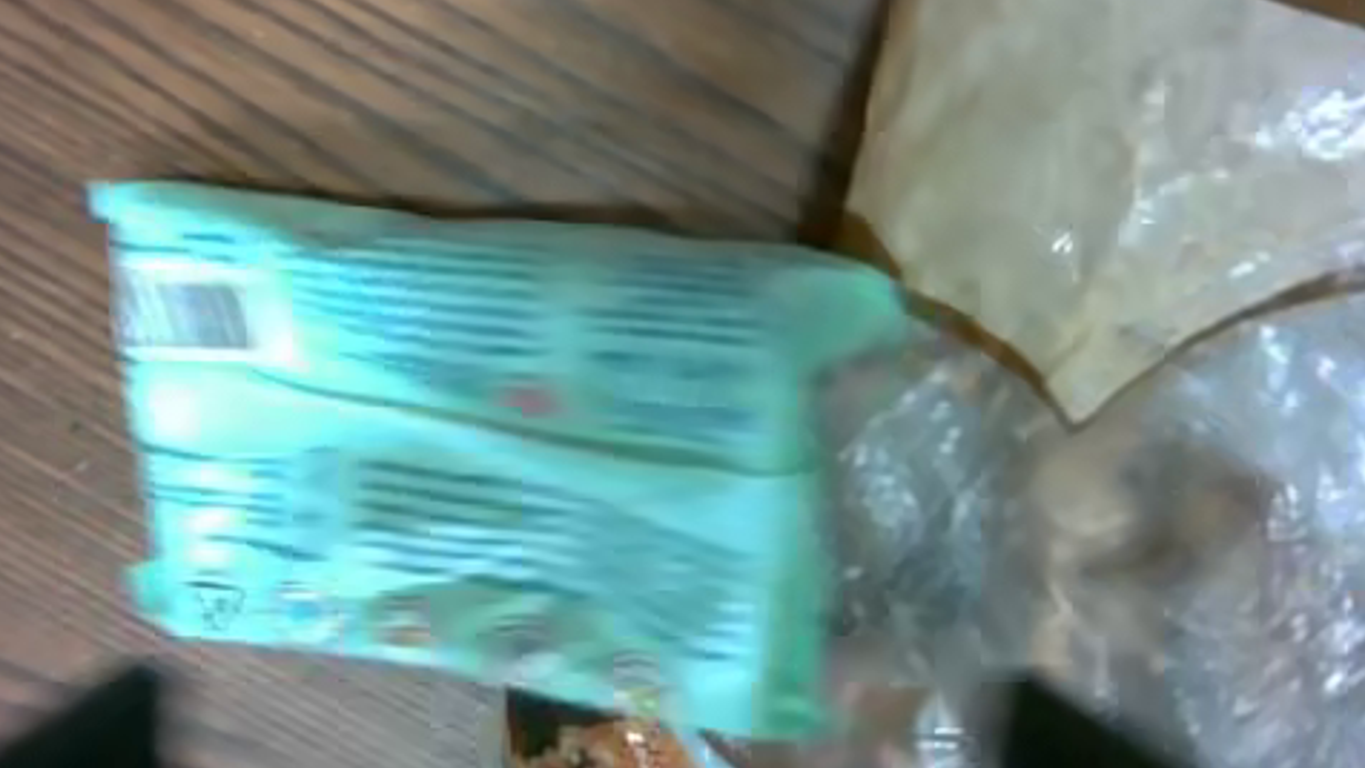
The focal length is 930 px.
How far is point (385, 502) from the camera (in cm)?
13.9
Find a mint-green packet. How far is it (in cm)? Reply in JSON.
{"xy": [477, 414], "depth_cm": 13.3}
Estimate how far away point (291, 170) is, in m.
0.155
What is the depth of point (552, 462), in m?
0.132
